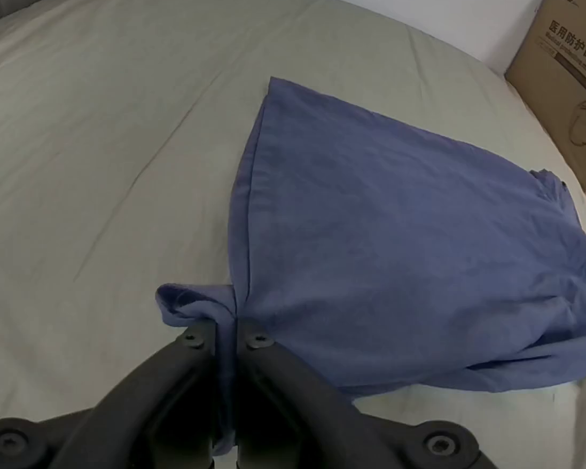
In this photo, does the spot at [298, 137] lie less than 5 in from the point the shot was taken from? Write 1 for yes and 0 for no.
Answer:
0
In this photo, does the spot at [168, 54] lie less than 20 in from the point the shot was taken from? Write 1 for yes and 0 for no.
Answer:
1
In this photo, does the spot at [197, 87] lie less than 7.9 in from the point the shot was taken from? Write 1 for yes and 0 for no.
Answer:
0
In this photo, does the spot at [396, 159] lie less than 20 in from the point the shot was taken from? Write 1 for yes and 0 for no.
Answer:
1
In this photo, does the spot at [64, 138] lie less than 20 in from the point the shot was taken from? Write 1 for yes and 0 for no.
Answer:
1
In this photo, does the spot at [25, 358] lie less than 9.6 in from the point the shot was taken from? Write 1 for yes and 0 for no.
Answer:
1
